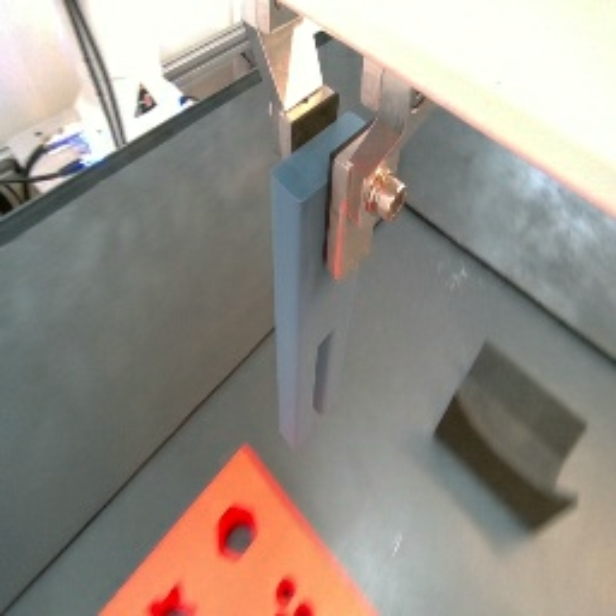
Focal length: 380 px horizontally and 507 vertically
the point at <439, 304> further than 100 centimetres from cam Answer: No.
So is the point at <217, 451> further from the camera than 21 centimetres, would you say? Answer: Yes.
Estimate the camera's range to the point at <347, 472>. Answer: 41 centimetres.
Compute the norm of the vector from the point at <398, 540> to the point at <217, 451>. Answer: 20 centimetres.
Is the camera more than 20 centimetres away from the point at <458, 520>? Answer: Yes.
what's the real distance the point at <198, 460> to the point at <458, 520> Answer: 28 centimetres.
